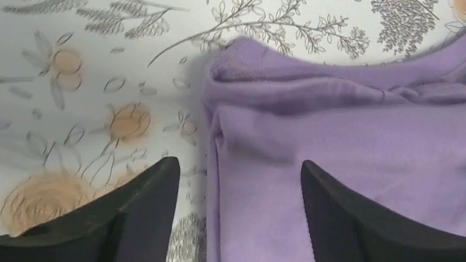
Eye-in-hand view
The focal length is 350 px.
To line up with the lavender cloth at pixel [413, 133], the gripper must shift right.
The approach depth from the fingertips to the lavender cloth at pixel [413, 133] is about 54 millimetres.
